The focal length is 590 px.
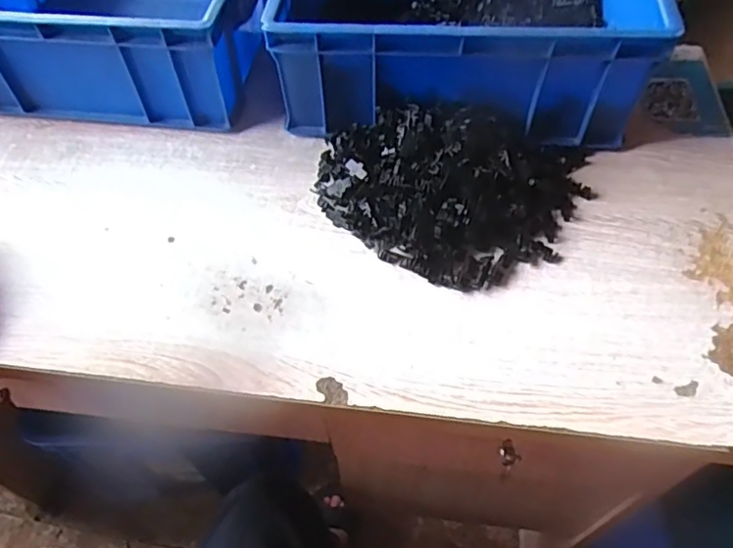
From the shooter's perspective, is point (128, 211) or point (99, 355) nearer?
point (99, 355)

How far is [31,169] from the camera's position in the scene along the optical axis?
0.597 meters

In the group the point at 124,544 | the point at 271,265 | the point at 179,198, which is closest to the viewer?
the point at 271,265

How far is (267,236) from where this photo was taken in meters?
0.529

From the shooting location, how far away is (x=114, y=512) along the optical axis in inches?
42.57

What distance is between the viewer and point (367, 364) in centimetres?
45.7

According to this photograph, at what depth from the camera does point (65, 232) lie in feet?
1.816

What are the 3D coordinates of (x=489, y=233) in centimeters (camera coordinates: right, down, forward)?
(10.3, -3.5, 51.1)

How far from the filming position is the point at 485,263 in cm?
50.1

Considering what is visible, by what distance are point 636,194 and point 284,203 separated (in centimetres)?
31.9

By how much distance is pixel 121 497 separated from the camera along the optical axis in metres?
1.060

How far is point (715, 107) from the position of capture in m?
0.615

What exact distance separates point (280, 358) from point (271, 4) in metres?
0.310

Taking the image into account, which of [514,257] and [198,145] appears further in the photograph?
[198,145]

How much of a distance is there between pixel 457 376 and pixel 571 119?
273 millimetres

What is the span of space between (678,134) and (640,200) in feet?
0.349

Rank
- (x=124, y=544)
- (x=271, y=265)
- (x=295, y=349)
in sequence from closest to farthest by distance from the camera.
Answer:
1. (x=295, y=349)
2. (x=271, y=265)
3. (x=124, y=544)

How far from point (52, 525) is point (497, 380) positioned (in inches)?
42.52

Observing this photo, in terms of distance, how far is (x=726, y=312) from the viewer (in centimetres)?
47.8

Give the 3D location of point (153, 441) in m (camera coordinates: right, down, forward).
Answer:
(-0.367, 0.288, 0.992)

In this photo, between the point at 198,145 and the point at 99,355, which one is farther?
the point at 198,145

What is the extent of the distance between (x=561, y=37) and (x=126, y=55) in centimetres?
38.5

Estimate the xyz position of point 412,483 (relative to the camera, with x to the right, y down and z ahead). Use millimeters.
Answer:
(50, 236, 672)
